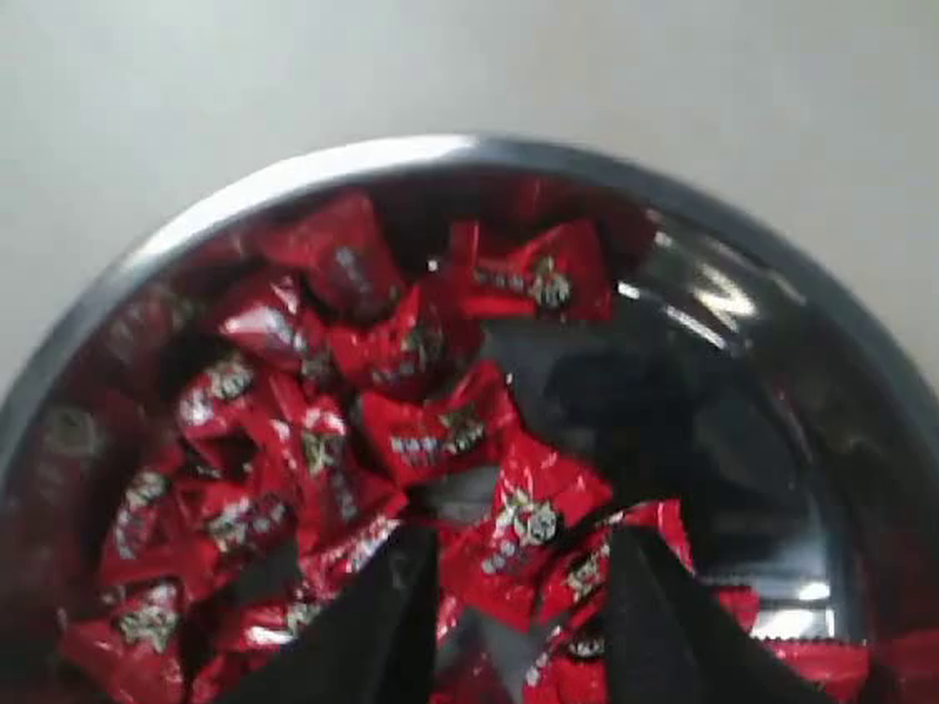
> In a straight line, how far is the candies seen at (418, 433) from the fingertips? Report lengths in m.
0.082 metres
